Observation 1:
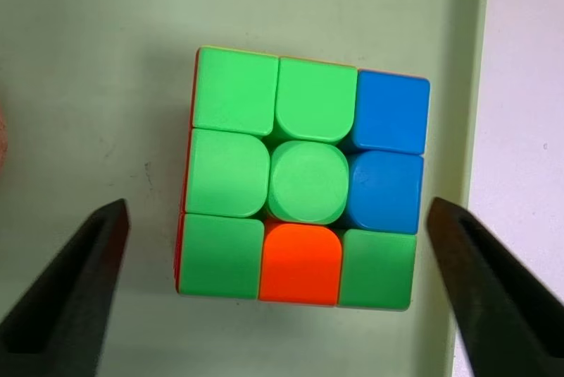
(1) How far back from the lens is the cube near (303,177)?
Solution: 4 inches
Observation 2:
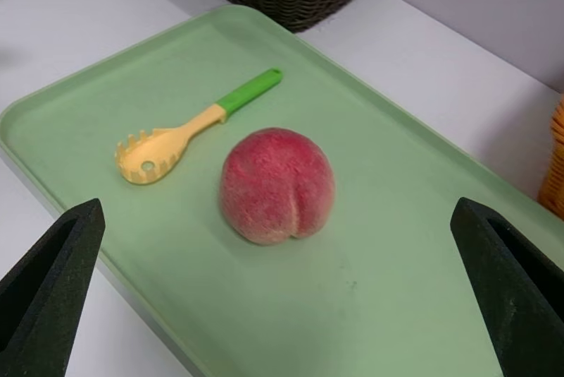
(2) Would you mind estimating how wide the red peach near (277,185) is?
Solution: 3 inches
